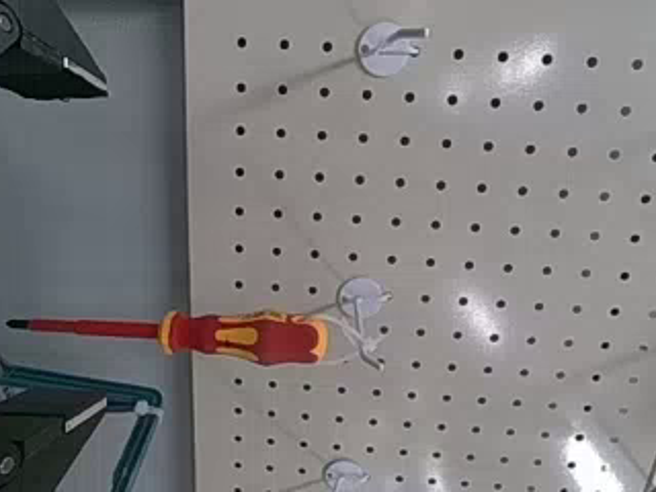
**Is pixel (326, 29) further away from the camera than pixel (185, 230)? True or false?**
false

**Distance from pixel (144, 406) to pixel (343, 433)?**
17.3 cm

**What distance separates pixel (50, 300) from the camera?**
38.4 cm

**What's the depth to pixel (144, 406)?**
28.4 cm

**Compute the depth of pixel (224, 247) in camera coordinates.**
33.8 cm

**Where along the depth axis is pixel (218, 390), counting from the camera?**
37.3 cm

**How far apart are pixel (218, 390) and pixel (224, 247) in real space, point to point?**
12.8 cm

**How much distance separates the camera from pixel (343, 433)?**
38.0 cm

